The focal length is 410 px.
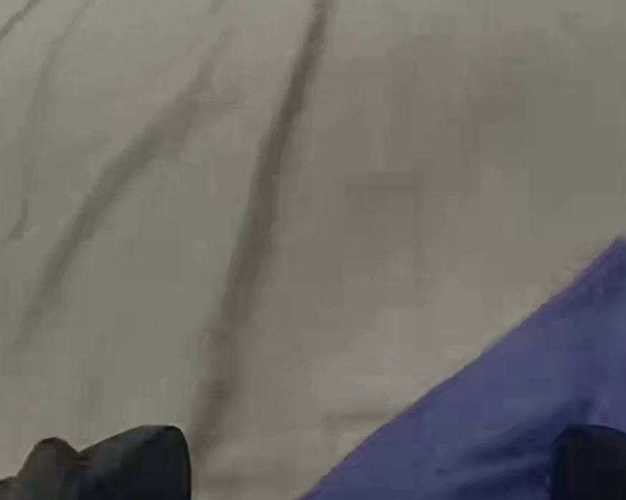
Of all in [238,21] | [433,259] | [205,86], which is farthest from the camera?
[238,21]

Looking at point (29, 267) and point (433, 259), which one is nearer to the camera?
point (433, 259)

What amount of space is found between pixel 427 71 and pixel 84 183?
0.166 m

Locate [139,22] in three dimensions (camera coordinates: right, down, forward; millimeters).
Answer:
(-131, -162, 251)

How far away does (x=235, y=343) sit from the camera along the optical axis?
0.397ft

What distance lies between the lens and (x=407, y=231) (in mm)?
128

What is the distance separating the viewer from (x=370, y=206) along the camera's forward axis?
0.136m

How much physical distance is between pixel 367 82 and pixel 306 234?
8.1 cm

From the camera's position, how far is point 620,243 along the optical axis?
0.363ft

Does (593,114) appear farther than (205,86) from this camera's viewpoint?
No

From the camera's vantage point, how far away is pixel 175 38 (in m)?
0.225

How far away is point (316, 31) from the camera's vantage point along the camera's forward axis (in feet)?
0.652

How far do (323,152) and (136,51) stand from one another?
166 mm

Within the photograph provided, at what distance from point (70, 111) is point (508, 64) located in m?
0.240

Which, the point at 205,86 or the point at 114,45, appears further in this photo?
the point at 114,45

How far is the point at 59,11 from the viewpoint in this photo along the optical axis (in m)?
0.322

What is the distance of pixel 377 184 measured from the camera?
140 millimetres

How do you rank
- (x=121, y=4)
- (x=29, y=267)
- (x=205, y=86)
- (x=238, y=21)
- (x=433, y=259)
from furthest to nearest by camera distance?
(x=121, y=4) > (x=238, y=21) > (x=205, y=86) > (x=29, y=267) > (x=433, y=259)

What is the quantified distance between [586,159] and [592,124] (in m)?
0.023

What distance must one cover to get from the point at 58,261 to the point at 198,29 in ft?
0.530

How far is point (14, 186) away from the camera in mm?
187

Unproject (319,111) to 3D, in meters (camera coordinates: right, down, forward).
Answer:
(0.002, -0.058, 0.165)

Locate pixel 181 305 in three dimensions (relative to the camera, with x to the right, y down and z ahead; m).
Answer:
(-0.044, 0.018, 0.131)
